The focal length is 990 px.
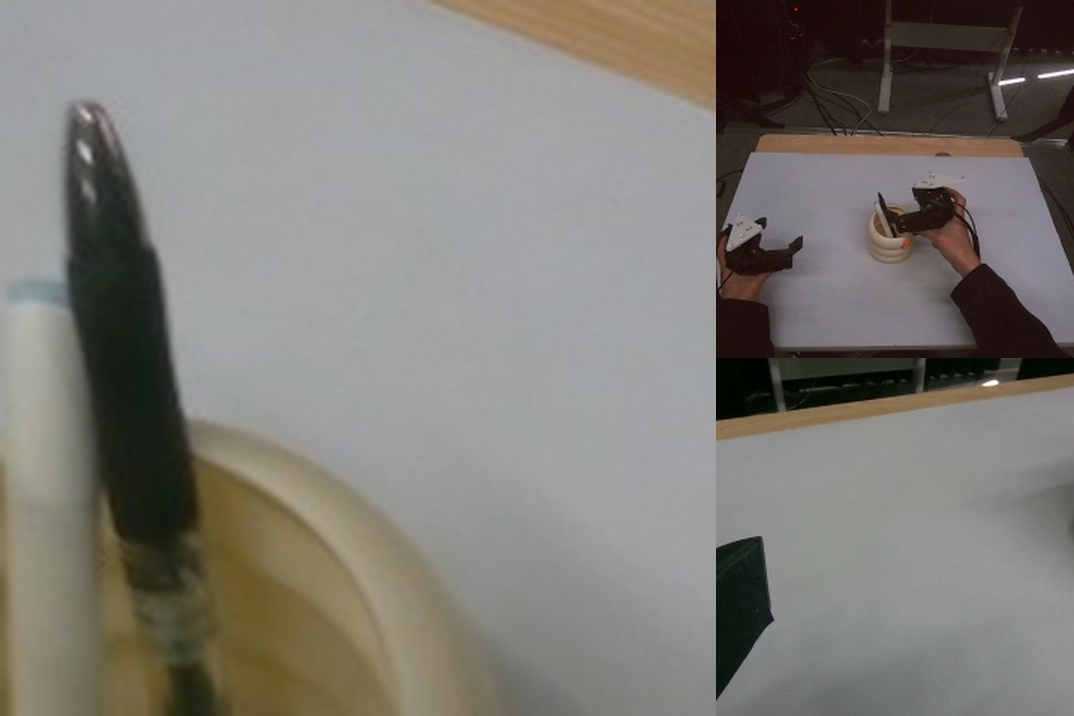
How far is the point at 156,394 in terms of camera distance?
115 mm

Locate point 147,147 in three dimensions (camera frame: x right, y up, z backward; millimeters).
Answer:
(-73, 72, -337)

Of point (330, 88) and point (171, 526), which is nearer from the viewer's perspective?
point (171, 526)

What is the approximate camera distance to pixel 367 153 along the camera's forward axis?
333 millimetres

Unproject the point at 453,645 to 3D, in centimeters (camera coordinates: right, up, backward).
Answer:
(1.1, -3.4, -11.7)

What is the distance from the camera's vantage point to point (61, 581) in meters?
0.12

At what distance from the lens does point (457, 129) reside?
340 millimetres

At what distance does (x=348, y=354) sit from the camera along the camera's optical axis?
274mm

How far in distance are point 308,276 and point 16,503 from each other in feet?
0.59

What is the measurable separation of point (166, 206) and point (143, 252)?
0.22 meters

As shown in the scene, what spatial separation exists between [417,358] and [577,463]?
51 millimetres

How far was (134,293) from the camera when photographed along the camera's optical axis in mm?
107

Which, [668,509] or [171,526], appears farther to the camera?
[668,509]

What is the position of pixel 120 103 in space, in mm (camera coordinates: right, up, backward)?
(-87, 93, -356)

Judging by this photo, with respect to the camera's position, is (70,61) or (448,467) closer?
(448,467)

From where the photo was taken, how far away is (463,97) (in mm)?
352

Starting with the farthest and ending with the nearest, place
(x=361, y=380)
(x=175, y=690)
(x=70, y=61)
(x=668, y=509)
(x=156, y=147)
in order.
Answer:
1. (x=70, y=61)
2. (x=156, y=147)
3. (x=361, y=380)
4. (x=668, y=509)
5. (x=175, y=690)

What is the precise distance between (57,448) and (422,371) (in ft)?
0.52

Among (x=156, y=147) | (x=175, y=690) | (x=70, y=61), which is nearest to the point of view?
(x=175, y=690)

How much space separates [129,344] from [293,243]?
196 mm

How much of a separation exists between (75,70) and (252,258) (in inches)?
5.20

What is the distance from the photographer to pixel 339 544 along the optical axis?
122 mm

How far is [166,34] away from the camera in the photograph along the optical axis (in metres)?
0.39
